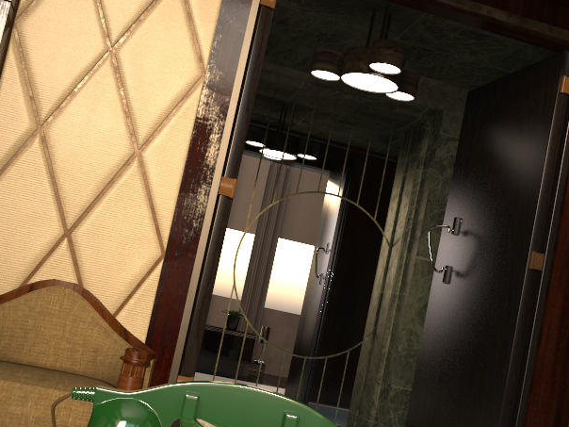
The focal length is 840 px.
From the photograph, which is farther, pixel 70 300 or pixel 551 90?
pixel 551 90

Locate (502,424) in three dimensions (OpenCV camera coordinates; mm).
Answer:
(791, 765, 2986)

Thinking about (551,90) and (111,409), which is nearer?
(111,409)

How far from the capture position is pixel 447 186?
14.9 ft

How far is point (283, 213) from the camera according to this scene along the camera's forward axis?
4.67 meters

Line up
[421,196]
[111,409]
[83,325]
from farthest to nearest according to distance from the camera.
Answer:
[421,196], [83,325], [111,409]

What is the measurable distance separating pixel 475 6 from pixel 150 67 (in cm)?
121

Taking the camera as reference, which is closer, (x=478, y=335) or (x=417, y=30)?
(x=478, y=335)

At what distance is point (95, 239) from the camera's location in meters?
2.58

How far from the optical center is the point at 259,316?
4.59 metres

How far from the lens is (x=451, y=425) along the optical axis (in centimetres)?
330

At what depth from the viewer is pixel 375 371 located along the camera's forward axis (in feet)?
14.9

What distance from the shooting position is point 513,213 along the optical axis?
323 centimetres

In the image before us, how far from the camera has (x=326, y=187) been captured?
4734 mm

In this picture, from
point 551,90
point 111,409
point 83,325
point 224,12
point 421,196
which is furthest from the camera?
point 421,196

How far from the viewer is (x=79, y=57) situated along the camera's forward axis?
2.61 meters

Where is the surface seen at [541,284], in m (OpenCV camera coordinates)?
(0.94, 0.26, 3.04)

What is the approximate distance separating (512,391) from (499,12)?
1383mm

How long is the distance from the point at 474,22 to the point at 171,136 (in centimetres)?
124

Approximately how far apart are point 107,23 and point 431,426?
6.74 feet

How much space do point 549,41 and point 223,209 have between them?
1.38 metres

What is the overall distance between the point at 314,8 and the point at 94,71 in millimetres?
1590

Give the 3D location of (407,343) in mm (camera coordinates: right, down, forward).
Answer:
(656, 693, 4418)
